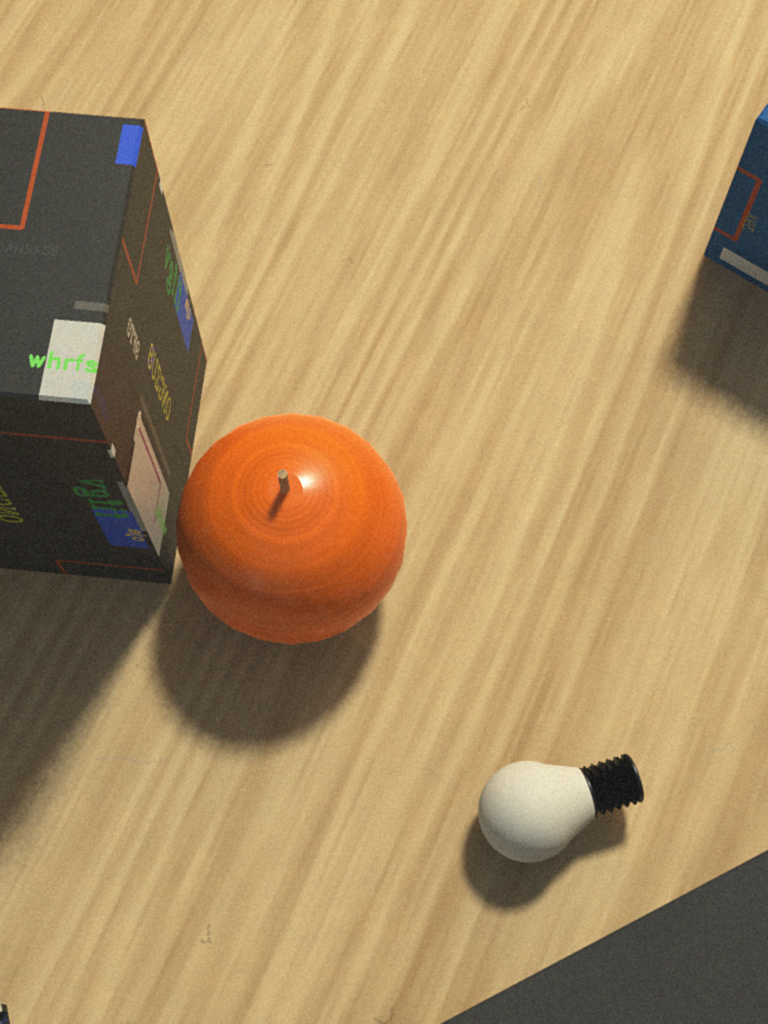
**How far back from the lens is the bulb seen at <552, 803>? A rough figure will do.**
about 37 centimeters

**How far back from the lens is the spot at <485, 684>? A rough figure will do.**
about 41 centimeters

**How far back from the lens is the spot at <170, 455>? A rough figure will do.**
about 40 centimeters

**How far back from the lens is the spot at <252, 509>? A rough figure will do.**
about 37 centimeters

